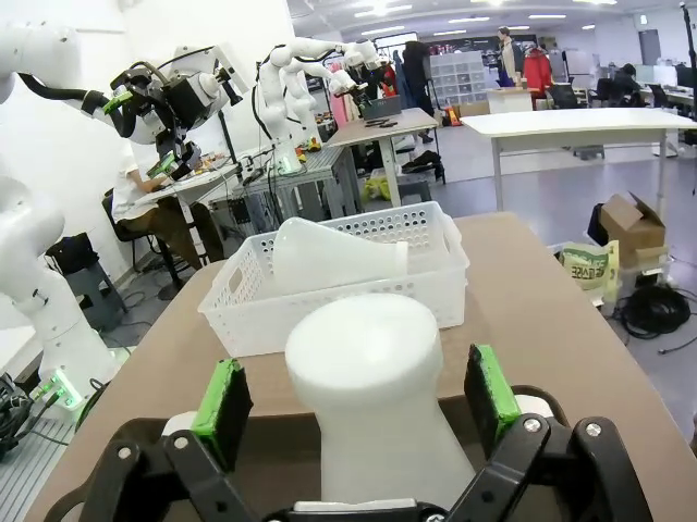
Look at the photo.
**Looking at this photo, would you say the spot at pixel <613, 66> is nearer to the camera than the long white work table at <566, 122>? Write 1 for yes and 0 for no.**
0

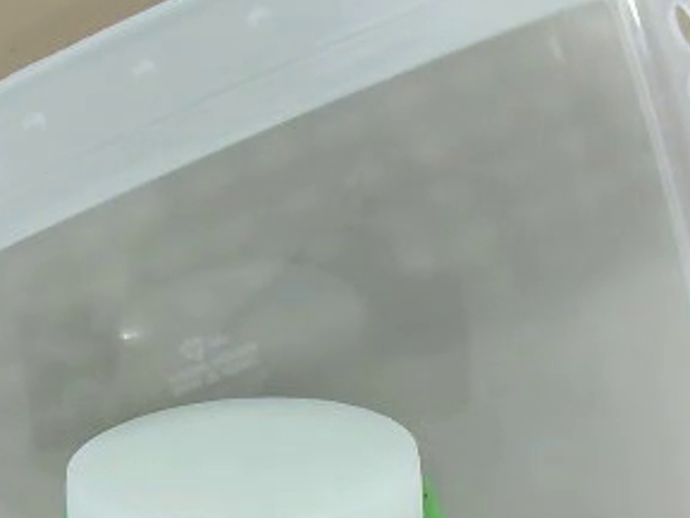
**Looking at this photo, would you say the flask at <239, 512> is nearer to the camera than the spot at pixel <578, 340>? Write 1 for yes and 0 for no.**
1

